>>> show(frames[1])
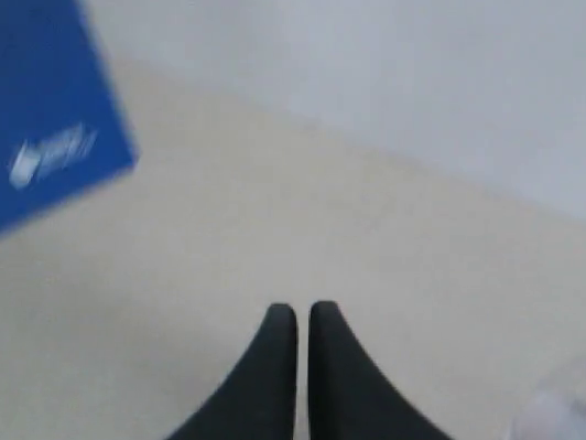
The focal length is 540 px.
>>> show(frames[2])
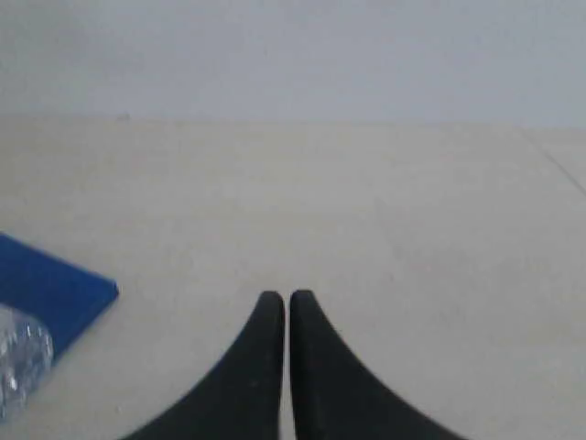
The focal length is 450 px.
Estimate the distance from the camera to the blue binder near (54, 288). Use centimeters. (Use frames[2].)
37.3
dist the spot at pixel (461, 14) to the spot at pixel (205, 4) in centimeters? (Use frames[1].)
29.4
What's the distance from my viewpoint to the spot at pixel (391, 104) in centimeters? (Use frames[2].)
65.9
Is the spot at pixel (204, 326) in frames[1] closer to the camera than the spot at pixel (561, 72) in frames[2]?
Yes.
